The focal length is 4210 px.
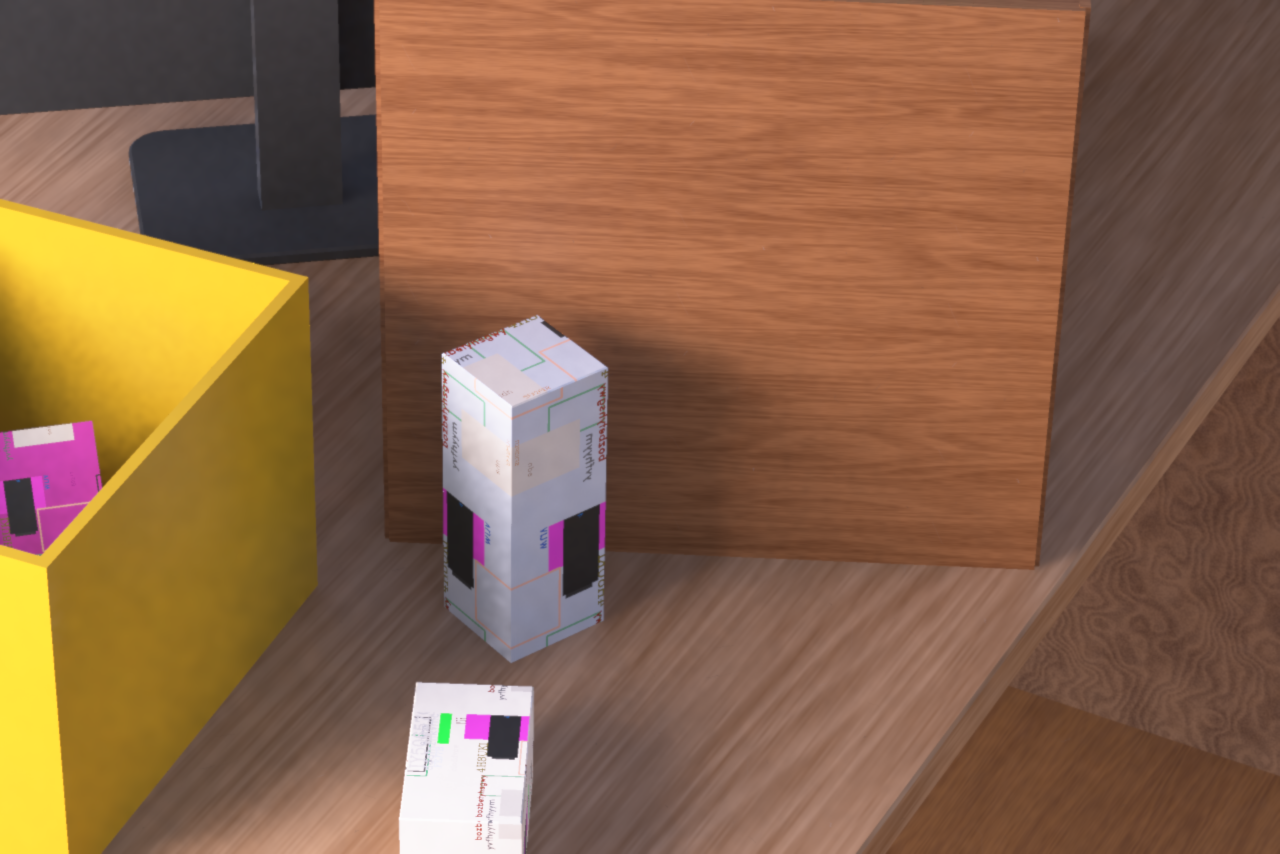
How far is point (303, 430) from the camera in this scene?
96.10 inches

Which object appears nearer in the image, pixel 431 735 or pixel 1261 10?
pixel 431 735

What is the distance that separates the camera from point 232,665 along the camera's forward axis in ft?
7.963

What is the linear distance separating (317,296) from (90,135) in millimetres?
261

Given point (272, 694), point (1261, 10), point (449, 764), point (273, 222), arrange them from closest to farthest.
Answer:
point (449, 764) < point (272, 694) < point (273, 222) < point (1261, 10)

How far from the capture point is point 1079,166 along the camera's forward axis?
115.20 inches

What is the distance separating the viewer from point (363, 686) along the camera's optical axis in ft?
8.011

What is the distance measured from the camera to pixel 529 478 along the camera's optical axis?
2.394 m

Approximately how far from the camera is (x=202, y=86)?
280.8 cm

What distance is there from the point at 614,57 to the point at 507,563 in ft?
0.983

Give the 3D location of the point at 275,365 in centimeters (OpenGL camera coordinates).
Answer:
(-20.6, 3.5, -238.0)

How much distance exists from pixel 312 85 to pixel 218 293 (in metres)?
0.405

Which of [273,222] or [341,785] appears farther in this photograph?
[273,222]

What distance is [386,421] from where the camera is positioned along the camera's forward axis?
250.9 centimetres

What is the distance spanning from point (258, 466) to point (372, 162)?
1.779 feet

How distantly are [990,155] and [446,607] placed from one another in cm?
42.5

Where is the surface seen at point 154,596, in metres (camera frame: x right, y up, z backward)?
(-0.265, -0.093, -2.301)

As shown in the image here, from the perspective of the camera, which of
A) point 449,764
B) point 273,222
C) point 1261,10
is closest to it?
point 449,764

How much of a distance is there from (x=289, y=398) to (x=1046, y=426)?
447mm

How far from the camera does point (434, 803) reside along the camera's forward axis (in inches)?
88.94

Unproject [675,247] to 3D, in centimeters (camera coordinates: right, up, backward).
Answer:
(2.0, 10.3, -242.4)

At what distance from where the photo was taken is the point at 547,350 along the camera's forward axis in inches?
94.59
